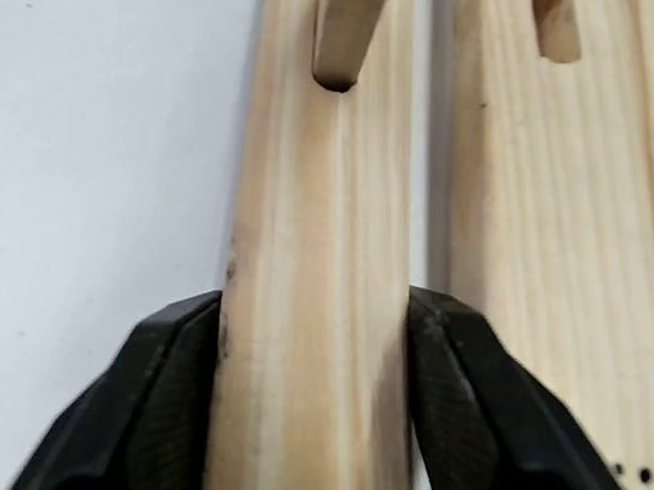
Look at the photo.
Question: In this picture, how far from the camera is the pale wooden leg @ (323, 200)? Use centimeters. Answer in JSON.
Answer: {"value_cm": 8.8}

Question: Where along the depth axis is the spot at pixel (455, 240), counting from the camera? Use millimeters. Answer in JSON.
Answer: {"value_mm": 110}

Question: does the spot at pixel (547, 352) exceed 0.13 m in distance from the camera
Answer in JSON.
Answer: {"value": false}

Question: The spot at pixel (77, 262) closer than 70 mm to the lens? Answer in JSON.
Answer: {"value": false}

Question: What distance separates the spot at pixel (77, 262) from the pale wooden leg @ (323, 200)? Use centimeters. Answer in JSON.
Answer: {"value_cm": 7.0}

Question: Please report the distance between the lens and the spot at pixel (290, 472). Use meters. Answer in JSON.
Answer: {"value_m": 0.072}

